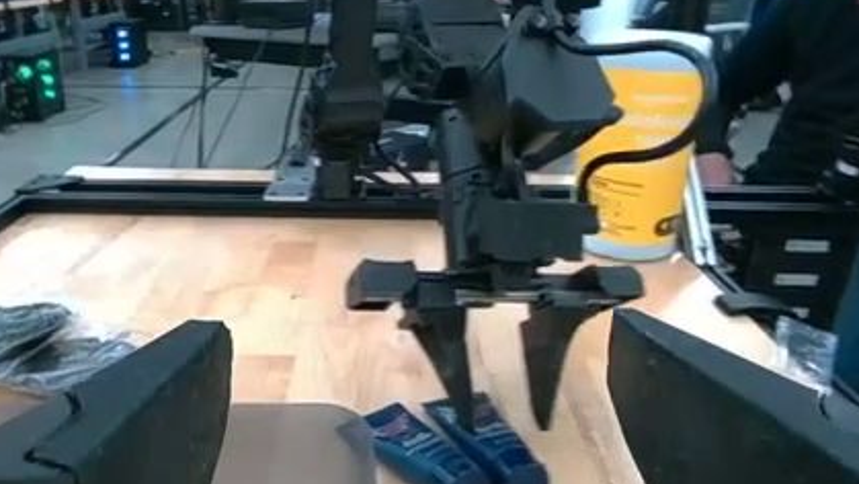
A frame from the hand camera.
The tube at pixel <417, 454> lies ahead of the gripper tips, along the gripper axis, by 200 millimetres.
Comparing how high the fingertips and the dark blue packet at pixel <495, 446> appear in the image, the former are higher.
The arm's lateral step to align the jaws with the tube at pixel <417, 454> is 23 millimetres right.
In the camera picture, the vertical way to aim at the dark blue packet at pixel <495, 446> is down.
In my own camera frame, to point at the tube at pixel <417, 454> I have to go down.
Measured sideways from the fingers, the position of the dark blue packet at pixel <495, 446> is 66 millimetres right.
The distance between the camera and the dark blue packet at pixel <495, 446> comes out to 368 millimetres.
